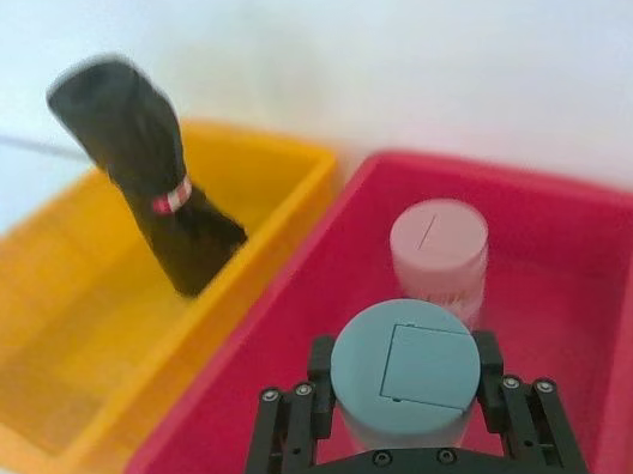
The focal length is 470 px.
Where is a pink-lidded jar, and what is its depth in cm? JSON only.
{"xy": [438, 238], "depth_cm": 23.8}
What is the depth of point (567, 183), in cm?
27.7
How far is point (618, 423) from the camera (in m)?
0.174
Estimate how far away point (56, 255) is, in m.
0.333
